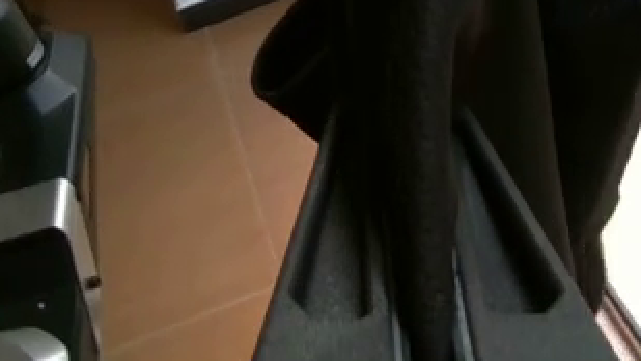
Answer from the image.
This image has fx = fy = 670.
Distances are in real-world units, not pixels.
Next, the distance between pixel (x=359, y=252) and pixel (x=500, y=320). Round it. Around 2 cm.
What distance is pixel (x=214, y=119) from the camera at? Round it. Around 182 cm.
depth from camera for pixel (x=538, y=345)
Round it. Around 8 cm.
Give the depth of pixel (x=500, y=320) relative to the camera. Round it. Around 9 cm.
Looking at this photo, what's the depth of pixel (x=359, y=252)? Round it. Around 10 cm.
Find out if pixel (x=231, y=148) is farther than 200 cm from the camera No.
